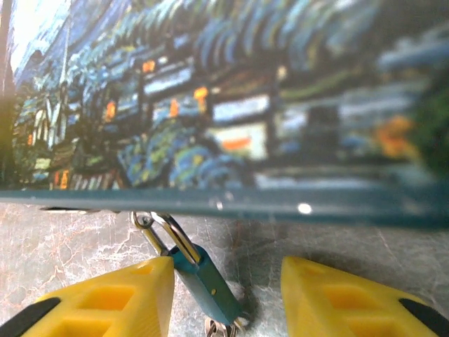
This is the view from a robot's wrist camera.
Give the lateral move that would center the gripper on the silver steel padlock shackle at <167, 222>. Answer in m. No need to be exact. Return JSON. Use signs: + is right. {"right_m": -0.02}
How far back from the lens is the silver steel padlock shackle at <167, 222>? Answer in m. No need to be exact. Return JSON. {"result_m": 0.09}
